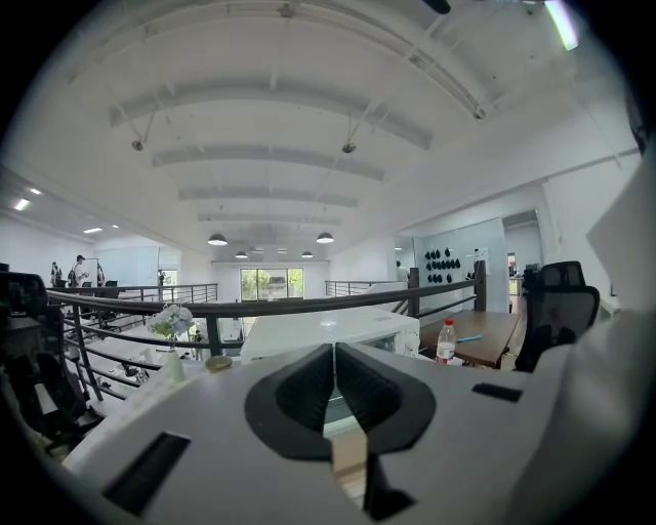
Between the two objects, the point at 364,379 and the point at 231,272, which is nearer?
the point at 364,379

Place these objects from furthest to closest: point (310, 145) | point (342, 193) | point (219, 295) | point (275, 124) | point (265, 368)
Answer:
point (219, 295) > point (342, 193) > point (310, 145) > point (275, 124) > point (265, 368)

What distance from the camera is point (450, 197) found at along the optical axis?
6.790 ft

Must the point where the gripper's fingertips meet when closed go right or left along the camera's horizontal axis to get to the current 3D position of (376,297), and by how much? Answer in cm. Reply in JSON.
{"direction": "right", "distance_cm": 30.5}

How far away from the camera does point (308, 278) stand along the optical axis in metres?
6.308

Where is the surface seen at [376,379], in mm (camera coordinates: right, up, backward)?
(22, -55, -62)

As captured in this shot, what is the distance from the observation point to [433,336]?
0.862m

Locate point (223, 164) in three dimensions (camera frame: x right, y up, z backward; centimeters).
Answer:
(-233.2, 219.8, -264.5)

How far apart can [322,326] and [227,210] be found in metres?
5.288

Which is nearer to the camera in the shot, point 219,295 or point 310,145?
point 310,145

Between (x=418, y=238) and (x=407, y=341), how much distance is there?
4.987 m

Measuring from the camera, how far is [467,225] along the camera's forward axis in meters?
3.202

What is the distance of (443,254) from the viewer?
3.918 metres

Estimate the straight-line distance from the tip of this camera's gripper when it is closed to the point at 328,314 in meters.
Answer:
0.446

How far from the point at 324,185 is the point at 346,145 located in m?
1.971

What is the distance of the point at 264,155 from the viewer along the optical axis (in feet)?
8.724

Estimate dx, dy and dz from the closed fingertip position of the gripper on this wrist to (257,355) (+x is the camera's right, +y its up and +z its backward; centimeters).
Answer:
(-13.5, -10.6, -12.5)

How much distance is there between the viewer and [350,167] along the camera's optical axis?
3.171 meters

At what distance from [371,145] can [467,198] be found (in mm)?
1985

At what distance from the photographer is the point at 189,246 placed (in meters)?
4.389

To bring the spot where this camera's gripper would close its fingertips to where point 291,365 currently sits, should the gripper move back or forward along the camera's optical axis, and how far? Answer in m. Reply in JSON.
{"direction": "back", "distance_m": 0.038}

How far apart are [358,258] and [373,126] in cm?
375.3

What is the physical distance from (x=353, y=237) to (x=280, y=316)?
15.877 ft

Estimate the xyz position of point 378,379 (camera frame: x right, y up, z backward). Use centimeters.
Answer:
(2.3, -5.4, -6.1)

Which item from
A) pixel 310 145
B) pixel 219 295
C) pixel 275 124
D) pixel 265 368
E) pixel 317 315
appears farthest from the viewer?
pixel 219 295

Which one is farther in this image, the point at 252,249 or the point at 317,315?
the point at 252,249

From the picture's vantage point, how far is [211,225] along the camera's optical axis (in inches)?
176.40
